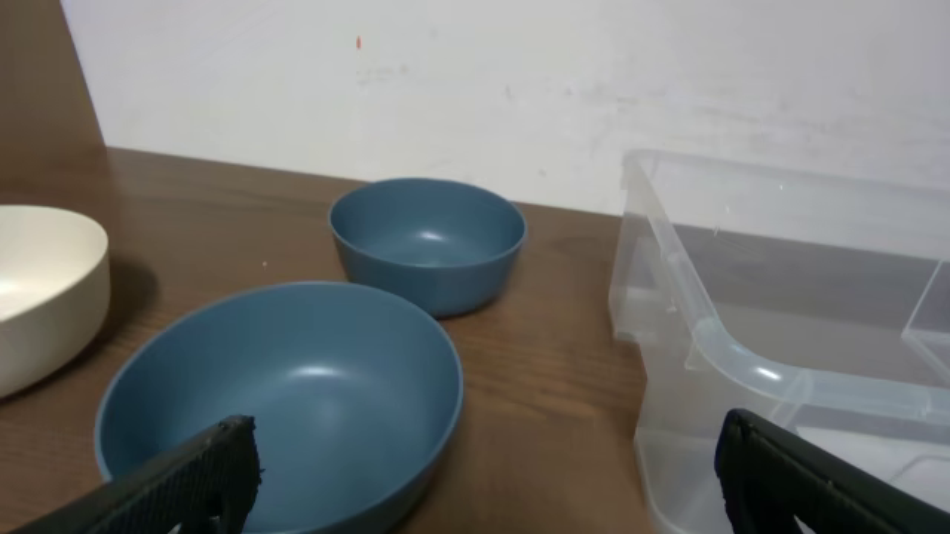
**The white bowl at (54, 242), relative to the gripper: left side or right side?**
Left

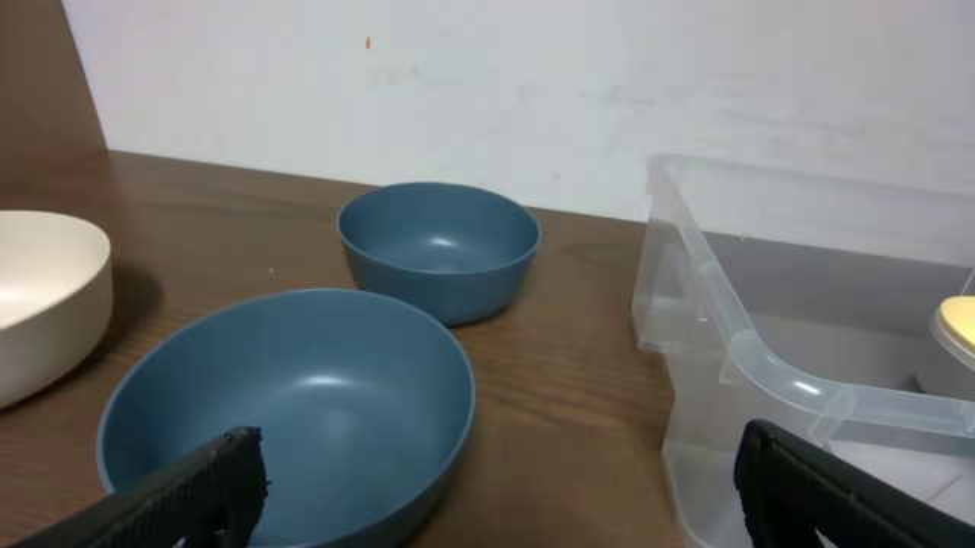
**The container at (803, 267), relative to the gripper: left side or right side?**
Right

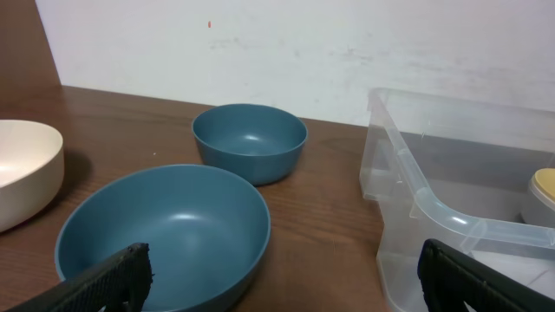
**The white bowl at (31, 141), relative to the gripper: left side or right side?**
Left

